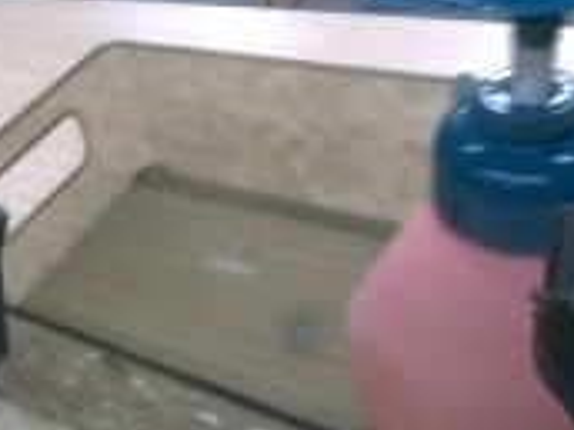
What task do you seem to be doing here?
I seem to be moving a pump bottle into or out of a bin.
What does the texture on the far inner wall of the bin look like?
Mottled and blotchy
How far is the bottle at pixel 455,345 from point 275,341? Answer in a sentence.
The estimated distance from point 275,341 to the bottle at pixel 455,345 is 137 mm.
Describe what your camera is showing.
A pink bottle with a blue pump top is in front of a see-through brownish bin with a handle cutout, on a light wooden-looking surface.
